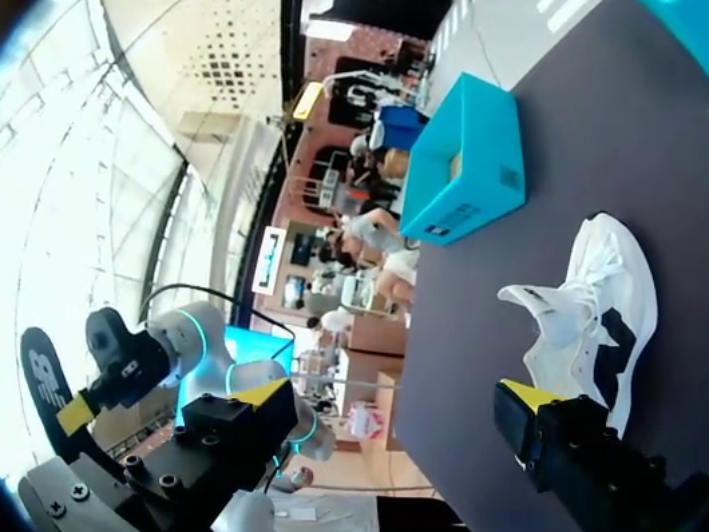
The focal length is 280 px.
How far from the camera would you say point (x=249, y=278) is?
From where the picture was taken, point (x=249, y=278) is about 6565 millimeters away.

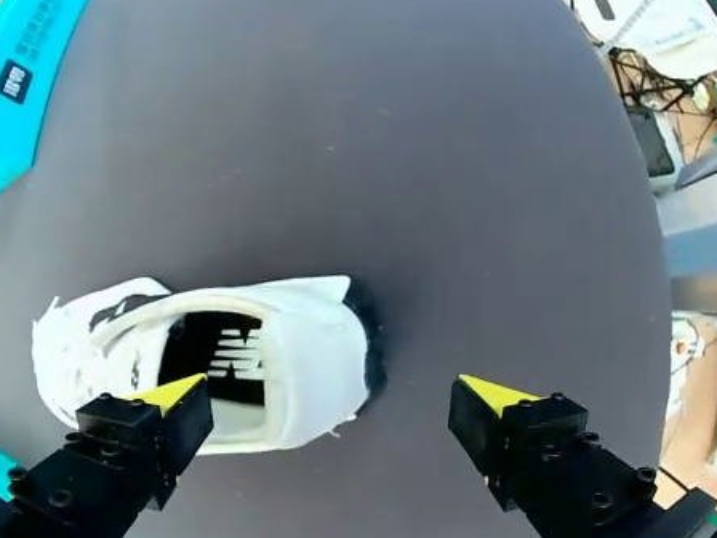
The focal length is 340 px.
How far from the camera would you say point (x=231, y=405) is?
From where the picture was taken, point (x=231, y=405) is about 173 millimeters away.

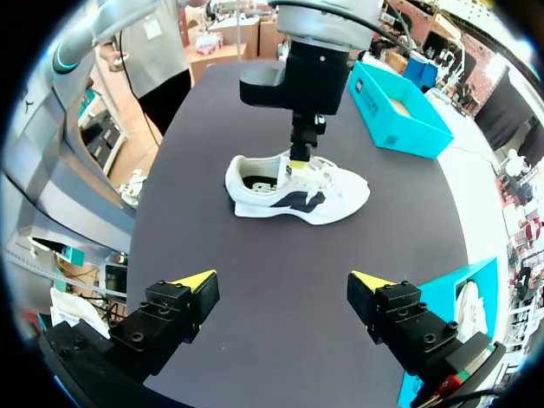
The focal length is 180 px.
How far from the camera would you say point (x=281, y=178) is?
From where the picture was taken, point (x=281, y=178) is about 301 millimeters away.

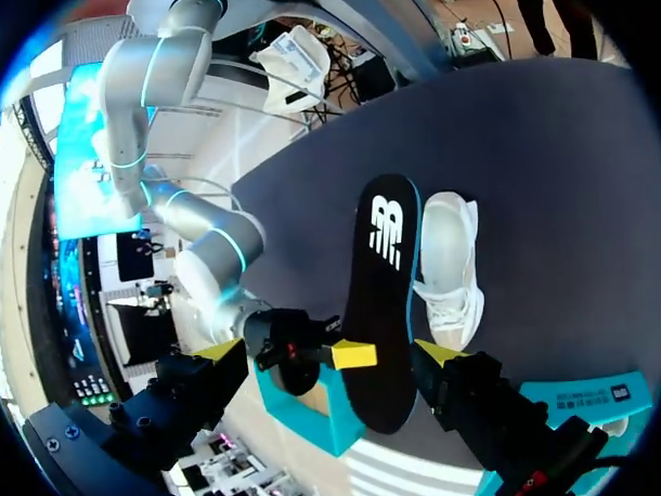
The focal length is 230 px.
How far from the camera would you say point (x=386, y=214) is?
From where the picture was taken, point (x=386, y=214) is about 182 millimeters away.

